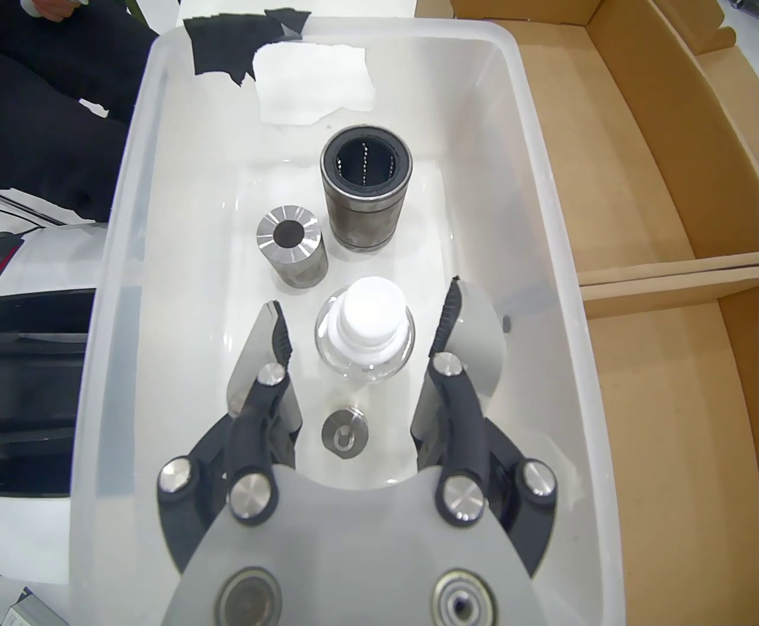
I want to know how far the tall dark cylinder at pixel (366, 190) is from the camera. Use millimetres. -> 151 mm.
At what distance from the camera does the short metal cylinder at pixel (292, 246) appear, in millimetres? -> 163 mm.
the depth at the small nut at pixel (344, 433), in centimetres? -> 14 cm.
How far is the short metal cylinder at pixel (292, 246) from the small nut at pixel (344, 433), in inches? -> 4 in.
